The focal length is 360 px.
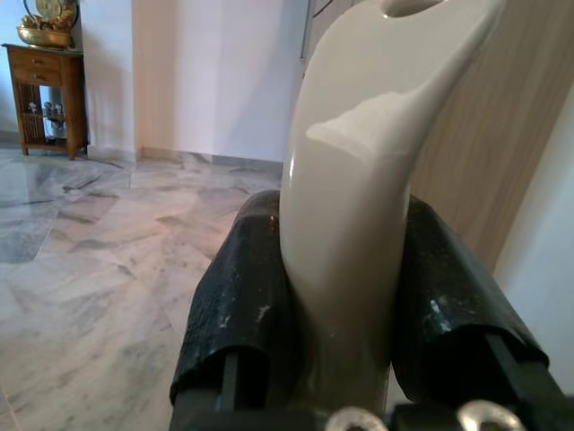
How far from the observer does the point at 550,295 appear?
2.671ft

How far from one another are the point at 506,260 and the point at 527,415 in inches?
40.92

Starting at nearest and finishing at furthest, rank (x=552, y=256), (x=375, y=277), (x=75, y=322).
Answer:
(x=375, y=277) → (x=552, y=256) → (x=75, y=322)

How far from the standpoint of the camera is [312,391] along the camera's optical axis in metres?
0.065

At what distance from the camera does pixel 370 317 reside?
6.1cm

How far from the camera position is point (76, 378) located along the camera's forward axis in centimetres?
91.8

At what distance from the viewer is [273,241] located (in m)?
0.068

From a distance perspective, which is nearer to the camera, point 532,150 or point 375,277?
point 375,277

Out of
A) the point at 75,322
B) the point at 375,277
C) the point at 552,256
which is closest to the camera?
the point at 375,277

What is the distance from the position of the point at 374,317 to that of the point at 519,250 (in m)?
1.028

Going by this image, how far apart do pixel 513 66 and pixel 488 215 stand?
1.167ft

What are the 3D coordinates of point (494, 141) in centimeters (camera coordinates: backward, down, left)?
(-86.5, -16.7, -48.9)

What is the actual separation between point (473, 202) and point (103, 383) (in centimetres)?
104.7

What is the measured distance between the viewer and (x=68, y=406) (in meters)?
0.851

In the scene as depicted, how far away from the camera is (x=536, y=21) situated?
2.591ft

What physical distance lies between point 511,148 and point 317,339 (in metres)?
0.979

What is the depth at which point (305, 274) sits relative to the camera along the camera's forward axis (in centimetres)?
6.0

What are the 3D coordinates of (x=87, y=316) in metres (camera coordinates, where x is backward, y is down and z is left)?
(-1.126, 0.330, 0.635)

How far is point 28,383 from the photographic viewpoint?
2.920 feet

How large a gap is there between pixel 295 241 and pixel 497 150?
96.5cm

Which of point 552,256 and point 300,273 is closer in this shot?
point 300,273

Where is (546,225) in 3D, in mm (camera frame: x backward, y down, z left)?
(-846, 34, -599)
